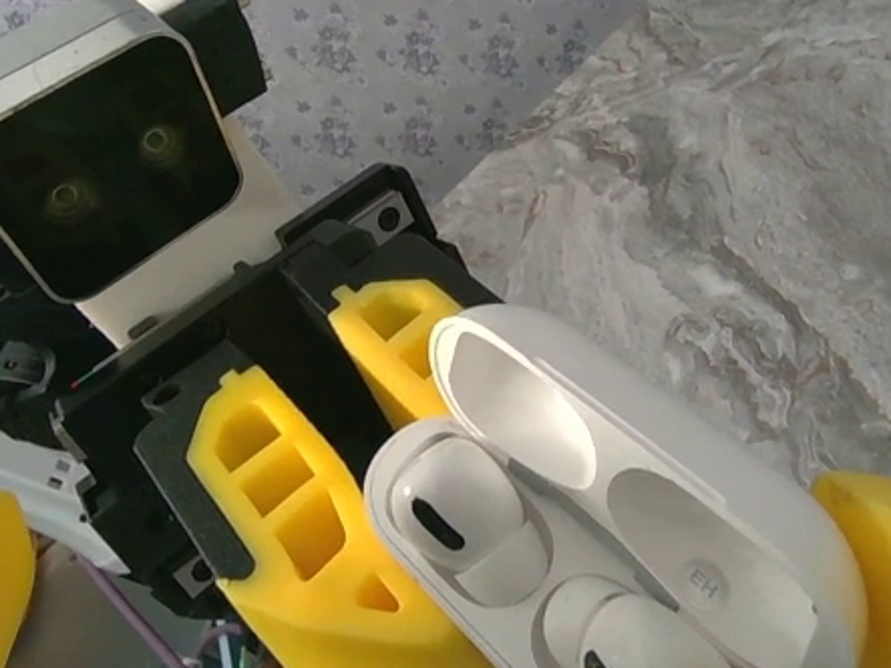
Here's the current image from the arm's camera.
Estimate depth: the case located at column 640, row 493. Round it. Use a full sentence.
The case located at column 640, row 493 has a depth from the camera of 9 cm.
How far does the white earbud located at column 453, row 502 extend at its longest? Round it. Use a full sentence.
Judging from the image, the white earbud located at column 453, row 502 is about 2 cm long.
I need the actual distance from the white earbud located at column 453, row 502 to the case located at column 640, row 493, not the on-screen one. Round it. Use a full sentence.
The white earbud located at column 453, row 502 and the case located at column 640, row 493 sit about 2 cm from each other.
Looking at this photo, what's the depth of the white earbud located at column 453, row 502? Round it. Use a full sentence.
The depth of the white earbud located at column 453, row 502 is 10 cm.
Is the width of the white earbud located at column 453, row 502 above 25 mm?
nope
